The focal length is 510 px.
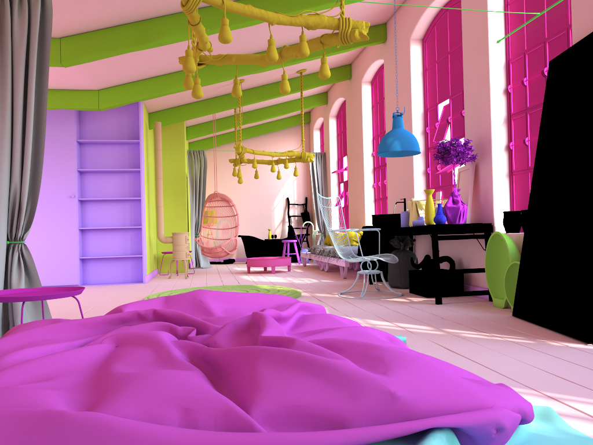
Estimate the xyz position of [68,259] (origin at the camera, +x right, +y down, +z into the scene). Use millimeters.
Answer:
(-3630, 490, 8161)

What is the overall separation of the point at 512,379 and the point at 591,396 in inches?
14.7

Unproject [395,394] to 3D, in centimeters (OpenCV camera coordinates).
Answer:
(26, 43, 132)

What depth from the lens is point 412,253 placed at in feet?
22.3

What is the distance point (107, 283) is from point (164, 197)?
8.61ft

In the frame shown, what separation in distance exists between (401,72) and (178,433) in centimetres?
746

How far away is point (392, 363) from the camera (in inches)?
57.5

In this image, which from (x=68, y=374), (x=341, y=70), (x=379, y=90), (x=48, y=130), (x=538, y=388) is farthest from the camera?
(x=341, y=70)

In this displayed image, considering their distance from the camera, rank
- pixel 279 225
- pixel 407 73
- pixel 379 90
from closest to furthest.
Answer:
1. pixel 407 73
2. pixel 379 90
3. pixel 279 225

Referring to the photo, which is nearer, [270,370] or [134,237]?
[270,370]

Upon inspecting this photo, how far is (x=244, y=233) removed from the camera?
14.1 m

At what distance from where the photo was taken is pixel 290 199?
14359mm

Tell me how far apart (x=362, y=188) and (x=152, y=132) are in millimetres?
4348

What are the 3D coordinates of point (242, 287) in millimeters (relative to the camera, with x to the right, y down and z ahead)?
(-725, 793, 6874)

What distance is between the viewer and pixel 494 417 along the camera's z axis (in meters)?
1.40

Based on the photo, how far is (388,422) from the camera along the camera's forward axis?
1.31 meters

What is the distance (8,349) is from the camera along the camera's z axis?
1.84m

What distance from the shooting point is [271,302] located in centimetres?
267

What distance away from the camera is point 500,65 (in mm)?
5424

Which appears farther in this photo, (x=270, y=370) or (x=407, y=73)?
(x=407, y=73)

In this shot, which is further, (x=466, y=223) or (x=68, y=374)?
(x=466, y=223)

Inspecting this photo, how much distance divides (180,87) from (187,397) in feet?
23.5

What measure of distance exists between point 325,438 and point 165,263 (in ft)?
32.2
